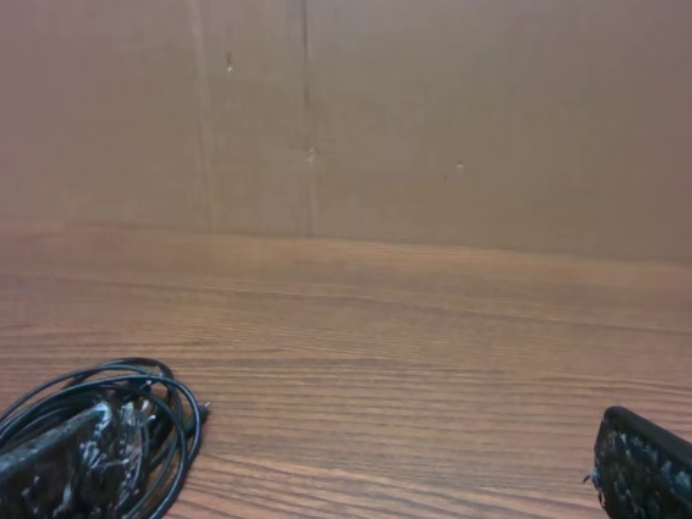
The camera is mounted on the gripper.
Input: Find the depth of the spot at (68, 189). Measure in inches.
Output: 27.9 in
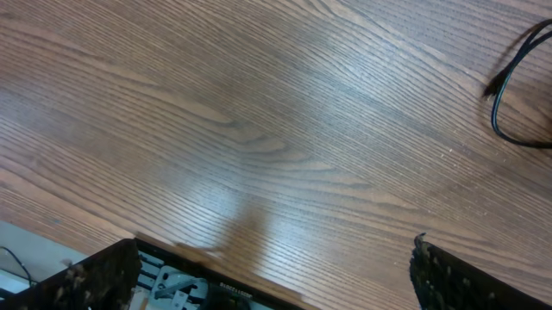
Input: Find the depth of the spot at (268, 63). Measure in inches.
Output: 12.1 in
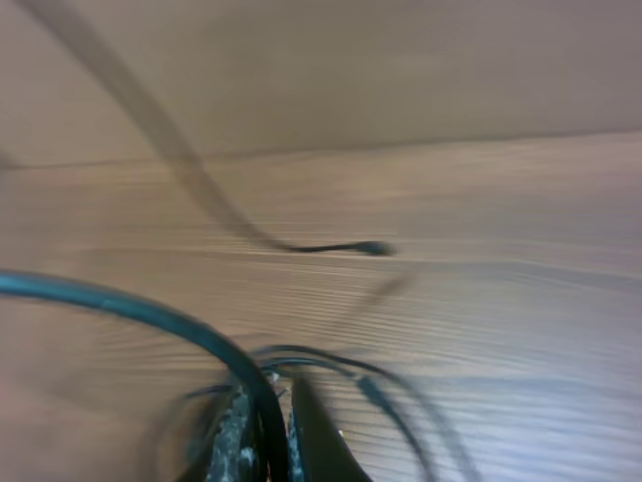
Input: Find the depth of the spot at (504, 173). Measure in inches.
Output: 18.3 in
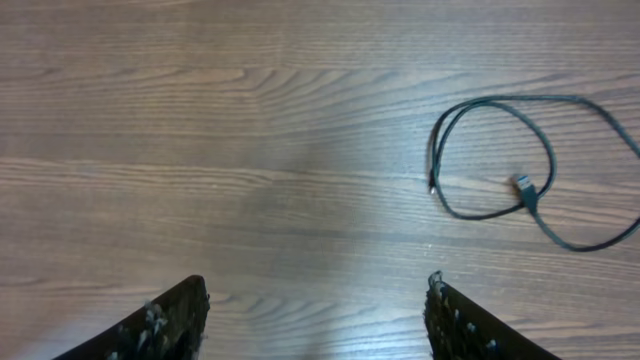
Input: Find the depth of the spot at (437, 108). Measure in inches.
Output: 14.9 in
